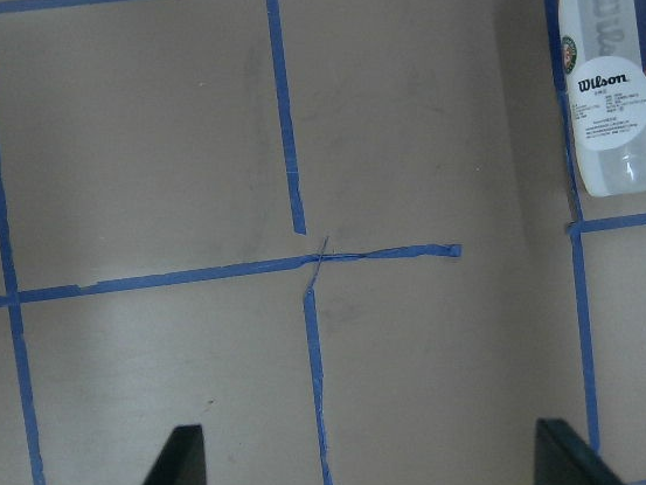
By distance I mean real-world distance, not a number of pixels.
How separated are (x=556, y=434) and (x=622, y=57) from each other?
361 millimetres

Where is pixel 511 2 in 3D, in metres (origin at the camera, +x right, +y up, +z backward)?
(0.161, 0.205, -0.462)

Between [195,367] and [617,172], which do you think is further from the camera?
[195,367]

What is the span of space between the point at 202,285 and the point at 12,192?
0.571ft

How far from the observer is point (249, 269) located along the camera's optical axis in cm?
46.1

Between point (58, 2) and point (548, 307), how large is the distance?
1.599ft

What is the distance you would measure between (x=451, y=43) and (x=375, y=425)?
0.34m

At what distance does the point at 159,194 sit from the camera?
45.5cm

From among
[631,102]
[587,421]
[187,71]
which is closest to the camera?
[631,102]

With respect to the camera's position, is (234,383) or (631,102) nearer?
(631,102)

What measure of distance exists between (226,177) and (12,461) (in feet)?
0.99

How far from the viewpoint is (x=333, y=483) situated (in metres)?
0.47

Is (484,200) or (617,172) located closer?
(617,172)

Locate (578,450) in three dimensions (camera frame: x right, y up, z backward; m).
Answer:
(0.059, -0.048, -0.126)

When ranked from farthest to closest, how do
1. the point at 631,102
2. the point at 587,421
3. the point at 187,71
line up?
1. the point at 587,421
2. the point at 187,71
3. the point at 631,102

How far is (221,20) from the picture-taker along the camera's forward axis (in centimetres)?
45.0

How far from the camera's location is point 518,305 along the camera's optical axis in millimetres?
474

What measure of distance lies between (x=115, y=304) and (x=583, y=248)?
0.41 meters

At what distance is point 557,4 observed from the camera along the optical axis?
0.47 meters

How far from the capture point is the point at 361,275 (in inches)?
18.35

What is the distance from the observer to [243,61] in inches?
17.83

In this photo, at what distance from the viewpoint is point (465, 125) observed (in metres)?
0.47

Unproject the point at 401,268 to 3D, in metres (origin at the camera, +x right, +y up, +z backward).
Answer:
(0.067, -0.022, -0.468)
